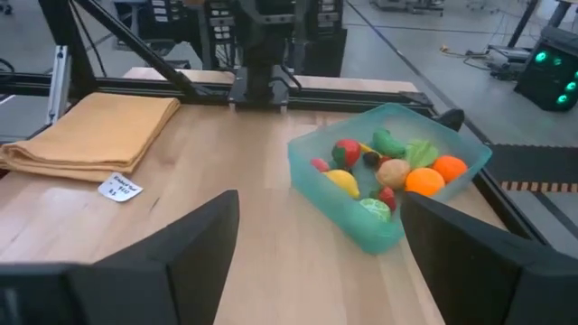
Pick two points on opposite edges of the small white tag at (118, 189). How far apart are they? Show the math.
Real size ≈ 3.4 cm
Edges: (112, 200), (126, 179)
Size in pixels = √((126 - 112)² + (200 - 179)²) = 25 px
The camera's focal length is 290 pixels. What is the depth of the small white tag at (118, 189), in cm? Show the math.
Distance = focal length · real size / size in pixels = 290 · 3.4 / 25 = 39.4 cm
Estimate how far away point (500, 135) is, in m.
2.126
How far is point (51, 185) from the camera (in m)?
0.409
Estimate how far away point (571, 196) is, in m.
1.697
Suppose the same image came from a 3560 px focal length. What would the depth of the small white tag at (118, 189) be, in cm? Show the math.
Distance = focal length · real size / size in pixels = 3560 · 3.4 / 25 = 484.2 cm
